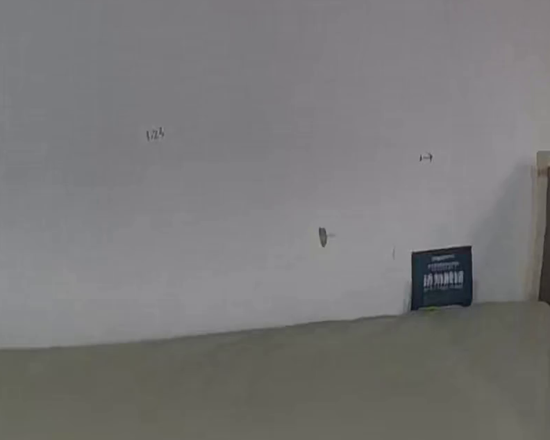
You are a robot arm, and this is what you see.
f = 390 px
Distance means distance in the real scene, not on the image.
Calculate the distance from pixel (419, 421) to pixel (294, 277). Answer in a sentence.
My estimate is 46.4 cm.
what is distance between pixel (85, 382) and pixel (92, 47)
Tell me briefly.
Best guess: 74.8 cm.
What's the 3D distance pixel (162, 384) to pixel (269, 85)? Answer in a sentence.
It comes to 66.0 cm.
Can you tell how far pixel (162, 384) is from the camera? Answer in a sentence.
It's roughly 67.5 cm from the lens.
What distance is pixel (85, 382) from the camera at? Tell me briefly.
Depth: 67.6 cm.
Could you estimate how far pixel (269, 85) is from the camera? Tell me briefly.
85.7 cm or so.
